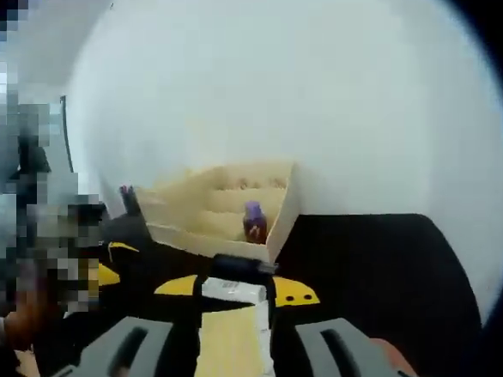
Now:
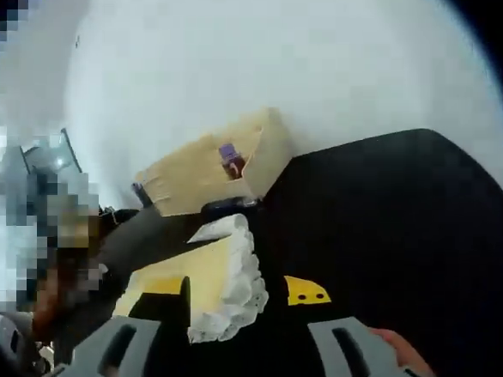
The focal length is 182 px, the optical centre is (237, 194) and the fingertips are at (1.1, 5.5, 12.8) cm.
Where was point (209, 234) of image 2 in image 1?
[222, 295]
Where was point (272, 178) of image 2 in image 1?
[284, 239]
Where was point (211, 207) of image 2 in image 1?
[223, 261]
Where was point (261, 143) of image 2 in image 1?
[283, 206]
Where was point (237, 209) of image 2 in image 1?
[255, 274]
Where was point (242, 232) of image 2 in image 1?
[266, 310]
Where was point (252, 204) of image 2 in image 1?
[269, 272]
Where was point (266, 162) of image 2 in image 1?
[283, 225]
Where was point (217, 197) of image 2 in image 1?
[231, 252]
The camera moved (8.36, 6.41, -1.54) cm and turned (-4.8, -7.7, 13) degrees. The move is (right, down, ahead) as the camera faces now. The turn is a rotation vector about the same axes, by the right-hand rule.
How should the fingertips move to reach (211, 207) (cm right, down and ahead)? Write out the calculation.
In image 1: (223, 261)
Lens distortion: small
Without the rotation = (223, 261) rotated by (4.8, 7.7, -13) degrees = (261, 243)
Parallax in x = 261 − 211 = 50 px
Pixels from centre = 261 − 237 = 24 px
Depth = (focal length × move right − pixels from centre × move ahead) ÷ parallax = (182 × 8.36 − 24 × (-1.54)) ÷ 50 = (1521.52 − (-36.96)) ÷ 50 = 1558.48 ÷ 50 = 31.2 cm
Right of the camera = (x − centre x) × depth ÷ focal length = (211 − 237) × 31.2 ÷ 182 = -4.5 cm
Down from the camera = (y − centre y) × depth ÷ focal length = (207 − 194) × 31.2 ÷ 182 = 2.2 cm
From the fingertips = (right, down, depth) − fingertips = (-4.5, 2.2, 31.2) − (1.1, 5.5, 12.8) = (-5.6, -3.3, 18.4) cm
Between the fingers? no
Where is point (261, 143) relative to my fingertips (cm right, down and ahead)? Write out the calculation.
In image 1: (283, 206)
Lens distortion: small
Without the rotation = (283, 206) rotated by (4.8, 7.7, -13) degrees = (310, 177)
Parallax in x = 310 − 261 = 49 px
Pixels from centre = 310 − 237 = 73 px
Depth = (focal length × move right − pixels from centre × move ahead) ÷ parallax = (182 × 8.36 − 73 × (-1.54)) ÷ 49 = (1521.52 − (-112.42)) ÷ 49 = 1633.94 ÷ 49 = 33.3 cm
Right of the camera ≈ 4.5 cm
Down from the camera ≈ -9.6 cm
From the fingertips = (right, down, depth) − fingertips = (4.5, -9.6, 33.3) − (1.1, 5.5, 12.8) = (3.4, -15.1, 20.5) cm
Between the fingers? no
